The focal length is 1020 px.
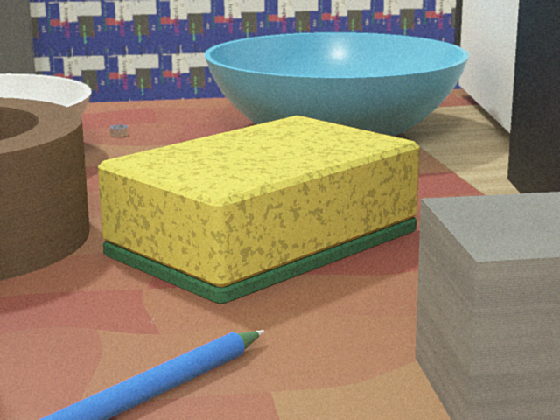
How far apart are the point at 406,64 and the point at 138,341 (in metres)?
0.345

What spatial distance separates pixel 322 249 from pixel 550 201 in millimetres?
112

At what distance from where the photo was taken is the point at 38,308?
35.5cm

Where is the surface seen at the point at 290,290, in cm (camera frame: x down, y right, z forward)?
(2.9, 0.4, 36.9)

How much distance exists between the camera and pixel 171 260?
37.0 centimetres

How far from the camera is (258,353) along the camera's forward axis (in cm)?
32.1

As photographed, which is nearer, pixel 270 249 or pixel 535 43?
pixel 270 249

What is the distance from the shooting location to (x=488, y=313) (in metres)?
0.257

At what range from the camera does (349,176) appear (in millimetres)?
389

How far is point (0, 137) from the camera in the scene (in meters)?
0.446

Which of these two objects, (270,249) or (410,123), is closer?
(270,249)

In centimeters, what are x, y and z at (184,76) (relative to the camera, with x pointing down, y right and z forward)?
(-45.6, -32.8, 350.0)

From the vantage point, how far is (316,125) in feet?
1.459

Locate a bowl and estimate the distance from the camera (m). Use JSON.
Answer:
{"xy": [339, 94], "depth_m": 0.512}

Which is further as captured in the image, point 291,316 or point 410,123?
point 410,123

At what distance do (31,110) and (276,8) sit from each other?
309.8 cm

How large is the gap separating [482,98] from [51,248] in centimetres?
31.1

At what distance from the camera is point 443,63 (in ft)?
1.964

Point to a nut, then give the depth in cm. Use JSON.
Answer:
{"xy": [119, 130], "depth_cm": 58.1}
